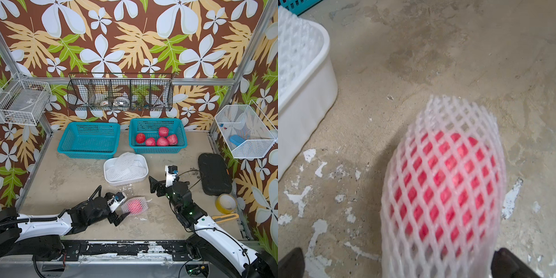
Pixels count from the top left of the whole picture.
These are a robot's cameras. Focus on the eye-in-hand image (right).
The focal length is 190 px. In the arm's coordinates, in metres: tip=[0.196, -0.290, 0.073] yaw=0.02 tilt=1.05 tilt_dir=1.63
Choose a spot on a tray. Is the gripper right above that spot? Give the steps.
Tray: at (292, 147)
Where the gripper would land: (405, 268)
Gap right in the image ≈ -0.106 m
Gap up in the image ≈ 0.094 m
Image right, in the arm's axes = (cos(yaw), sin(yaw)) = (cos(0.02), sin(0.02)) = (1.000, 0.020)
Image up, in the arm's axes = (-sin(yaw), cos(yaw)) = (-0.020, 1.000)
Move = gap right × image right + gap up × image up = -0.106 × (1.000, 0.020) + 0.094 × (-0.020, 1.000) = (-0.108, 0.092) m
New position = tip + move = (0.196, -0.290) + (-0.108, 0.092) = (0.088, -0.198) m
Length of the move = √((-0.108)² + 0.092²) = 0.142 m
Lined up (within 0.02 m)? 0.142 ≥ 0.02, so no
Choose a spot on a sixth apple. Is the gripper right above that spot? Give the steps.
Sixth apple: at (453, 178)
Where the gripper would land: (405, 268)
Gap right in the image ≈ 0.030 m
Gap up in the image ≈ 0.034 m
Image right, in the arm's axes = (cos(yaw), sin(yaw)) = (cos(0.02), sin(0.02)) = (1.000, 0.020)
Image up, in the arm's axes = (-sin(yaw), cos(yaw)) = (-0.020, 1.000)
Move = gap right × image right + gap up × image up = 0.030 × (1.000, 0.020) + 0.034 × (-0.020, 1.000) = (0.029, 0.035) m
New position = tip + move = (0.196, -0.290) + (0.029, 0.035) = (0.225, -0.255) m
Length of the move = √(0.029² + 0.035²) = 0.045 m
Lined up (within 0.02 m)? 0.045 ≥ 0.02, so no
